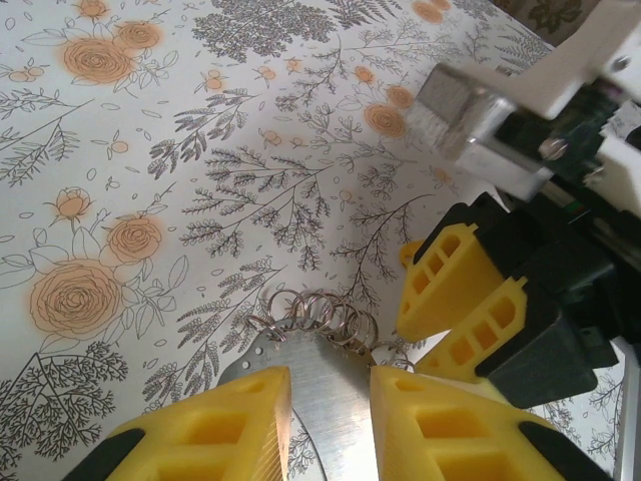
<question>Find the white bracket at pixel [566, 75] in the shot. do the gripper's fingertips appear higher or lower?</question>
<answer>Lower</answer>
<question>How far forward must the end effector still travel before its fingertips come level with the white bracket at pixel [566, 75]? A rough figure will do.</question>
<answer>About 4 centimetres</answer>
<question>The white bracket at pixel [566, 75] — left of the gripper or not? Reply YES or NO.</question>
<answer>NO</answer>
